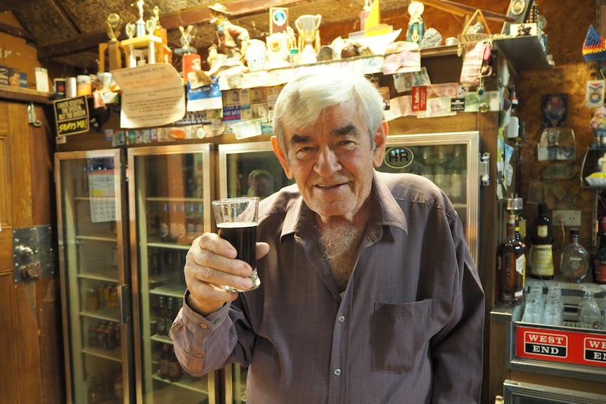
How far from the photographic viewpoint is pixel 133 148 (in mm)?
3021

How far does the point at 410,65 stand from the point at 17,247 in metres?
3.06

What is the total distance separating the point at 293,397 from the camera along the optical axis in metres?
1.34

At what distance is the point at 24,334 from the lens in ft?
10.9

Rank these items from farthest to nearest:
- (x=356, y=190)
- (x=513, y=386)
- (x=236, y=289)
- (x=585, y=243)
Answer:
1. (x=585, y=243)
2. (x=513, y=386)
3. (x=356, y=190)
4. (x=236, y=289)

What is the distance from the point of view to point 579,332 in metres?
1.89

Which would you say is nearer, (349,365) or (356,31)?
(349,365)

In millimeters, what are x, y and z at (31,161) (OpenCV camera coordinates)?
(-2094, -314, 3359)

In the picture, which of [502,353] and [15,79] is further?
[15,79]

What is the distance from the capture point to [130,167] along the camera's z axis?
3047mm

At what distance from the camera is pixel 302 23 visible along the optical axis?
8.14 ft

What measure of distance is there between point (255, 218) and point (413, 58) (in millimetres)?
1388

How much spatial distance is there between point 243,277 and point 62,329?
3.24m

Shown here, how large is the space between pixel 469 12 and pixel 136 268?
2.64 meters

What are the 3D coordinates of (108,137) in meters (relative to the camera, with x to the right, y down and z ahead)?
(-1.43, -0.48, 3.20)

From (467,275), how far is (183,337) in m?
0.97

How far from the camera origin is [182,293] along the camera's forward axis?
10.4 ft

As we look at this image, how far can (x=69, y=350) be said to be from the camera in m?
3.51

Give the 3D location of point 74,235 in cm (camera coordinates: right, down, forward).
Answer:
(-185, 27, 354)

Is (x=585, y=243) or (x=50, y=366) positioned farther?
(x=50, y=366)

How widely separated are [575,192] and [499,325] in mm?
1089

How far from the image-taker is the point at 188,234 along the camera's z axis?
3182 millimetres

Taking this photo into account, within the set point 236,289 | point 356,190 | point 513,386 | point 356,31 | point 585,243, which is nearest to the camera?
point 236,289
